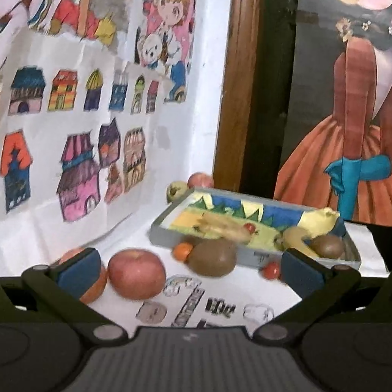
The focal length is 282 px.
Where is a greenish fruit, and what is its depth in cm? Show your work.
Location: (177, 191)
Edge pixels: (166, 196), (185, 183)
Size in pixels = √((185 − 166)² + (196 − 183)²) = 23 px
Actual size ≈ 5.4 cm
Depth = focal length × actual size ÷ size in pixels = 282 × 5.4 ÷ 23 = 66.2 cm
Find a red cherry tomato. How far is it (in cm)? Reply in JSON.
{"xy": [271, 270], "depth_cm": 38.6}
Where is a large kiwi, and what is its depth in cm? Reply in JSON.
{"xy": [213, 257], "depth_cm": 37.5}
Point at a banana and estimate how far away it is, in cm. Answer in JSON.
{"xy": [298, 240], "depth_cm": 44.7}
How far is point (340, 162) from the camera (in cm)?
83.7
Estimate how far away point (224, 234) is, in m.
0.410
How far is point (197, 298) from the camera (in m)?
0.336
